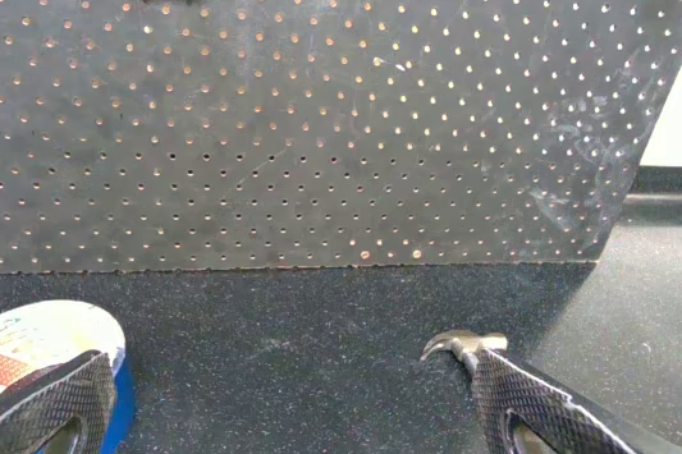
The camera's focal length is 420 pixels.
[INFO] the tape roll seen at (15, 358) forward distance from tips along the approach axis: 10.9 cm
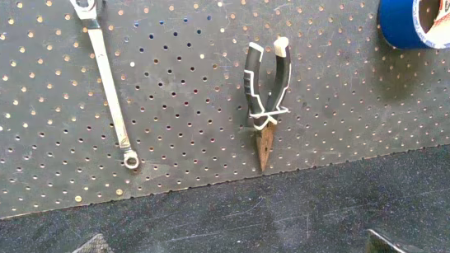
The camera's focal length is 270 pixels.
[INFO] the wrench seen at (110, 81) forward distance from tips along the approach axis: 21.2 cm
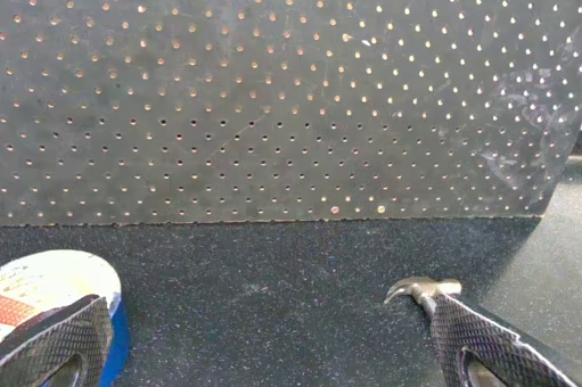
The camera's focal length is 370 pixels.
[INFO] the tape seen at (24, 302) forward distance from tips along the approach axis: 10.9 cm
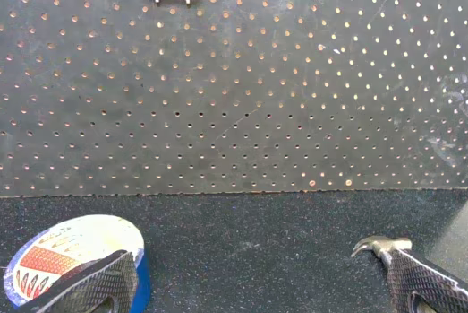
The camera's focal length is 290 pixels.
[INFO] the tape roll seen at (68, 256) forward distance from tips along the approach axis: 10.9 cm
